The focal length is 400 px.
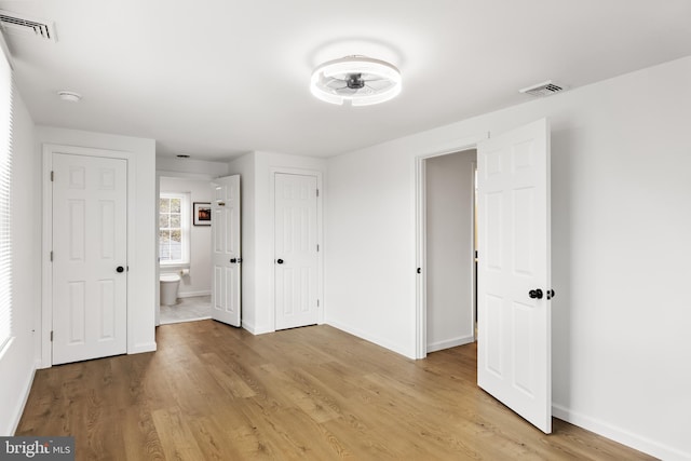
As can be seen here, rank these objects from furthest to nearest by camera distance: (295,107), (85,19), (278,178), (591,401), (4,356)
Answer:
1. (278,178)
2. (295,107)
3. (591,401)
4. (4,356)
5. (85,19)

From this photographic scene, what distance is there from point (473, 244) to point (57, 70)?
13.8ft

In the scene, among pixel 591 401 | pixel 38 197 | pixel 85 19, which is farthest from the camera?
pixel 38 197

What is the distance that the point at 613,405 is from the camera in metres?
2.56

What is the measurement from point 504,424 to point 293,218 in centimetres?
353

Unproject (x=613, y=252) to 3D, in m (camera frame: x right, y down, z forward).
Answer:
(1.74, 0.14, 2.57)

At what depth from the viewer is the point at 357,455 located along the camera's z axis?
7.84 ft

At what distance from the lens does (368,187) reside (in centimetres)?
482

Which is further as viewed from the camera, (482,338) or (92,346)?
(92,346)

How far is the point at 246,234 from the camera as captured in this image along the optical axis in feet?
17.3

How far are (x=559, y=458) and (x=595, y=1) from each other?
2426mm

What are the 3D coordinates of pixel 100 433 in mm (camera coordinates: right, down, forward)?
(-1618, 1343, 2625)

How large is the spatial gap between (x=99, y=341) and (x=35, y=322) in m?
0.61

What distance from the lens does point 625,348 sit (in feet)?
8.25

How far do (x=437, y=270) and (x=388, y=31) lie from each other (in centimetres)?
299

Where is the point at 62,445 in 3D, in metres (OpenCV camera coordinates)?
(-1.76, 1.33, 2.46)

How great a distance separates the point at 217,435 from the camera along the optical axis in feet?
8.57

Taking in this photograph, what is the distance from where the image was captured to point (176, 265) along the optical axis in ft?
25.4

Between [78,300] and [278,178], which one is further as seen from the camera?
[278,178]

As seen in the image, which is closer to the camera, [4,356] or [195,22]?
[195,22]

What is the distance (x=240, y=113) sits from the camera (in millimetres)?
3400

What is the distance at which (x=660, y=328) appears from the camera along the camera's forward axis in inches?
93.1

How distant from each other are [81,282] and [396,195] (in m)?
3.41
